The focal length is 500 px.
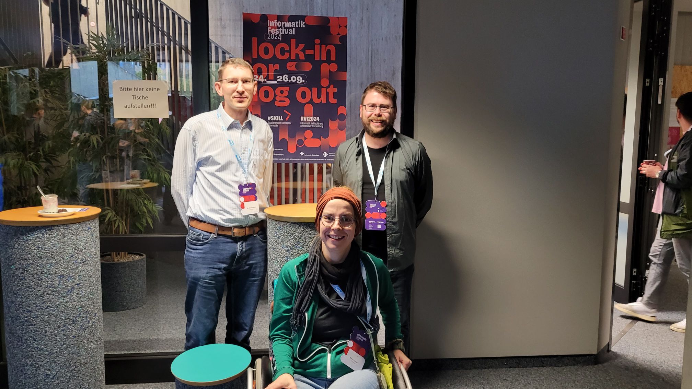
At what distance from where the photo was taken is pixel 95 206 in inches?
114

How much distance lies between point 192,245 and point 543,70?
7.23 ft

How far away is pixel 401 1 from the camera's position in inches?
112

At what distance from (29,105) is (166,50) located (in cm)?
82

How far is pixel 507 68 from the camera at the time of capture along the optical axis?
9.56ft

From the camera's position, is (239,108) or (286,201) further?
(286,201)

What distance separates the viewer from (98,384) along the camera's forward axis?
2482 millimetres

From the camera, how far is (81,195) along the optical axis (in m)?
2.89

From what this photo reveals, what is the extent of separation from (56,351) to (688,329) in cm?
283

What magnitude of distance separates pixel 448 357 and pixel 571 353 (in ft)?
2.61

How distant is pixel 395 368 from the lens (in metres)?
1.79

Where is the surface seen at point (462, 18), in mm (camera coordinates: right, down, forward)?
(663, -1003, 2848)

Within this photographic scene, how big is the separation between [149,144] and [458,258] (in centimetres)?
194

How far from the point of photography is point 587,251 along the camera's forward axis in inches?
122

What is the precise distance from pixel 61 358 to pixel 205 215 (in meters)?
0.94

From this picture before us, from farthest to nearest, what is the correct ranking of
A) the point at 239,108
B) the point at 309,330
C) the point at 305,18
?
1. the point at 305,18
2. the point at 239,108
3. the point at 309,330

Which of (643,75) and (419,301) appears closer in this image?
(419,301)

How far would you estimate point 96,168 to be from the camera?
9.46 feet

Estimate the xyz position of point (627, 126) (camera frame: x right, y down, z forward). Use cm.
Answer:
(240, -58, 425)

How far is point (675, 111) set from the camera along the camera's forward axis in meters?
6.33

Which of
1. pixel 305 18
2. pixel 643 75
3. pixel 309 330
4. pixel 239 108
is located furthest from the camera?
pixel 643 75

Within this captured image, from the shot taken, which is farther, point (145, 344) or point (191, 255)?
point (145, 344)

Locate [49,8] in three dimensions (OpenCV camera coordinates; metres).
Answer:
(-1.62, -1.01, 2.73)
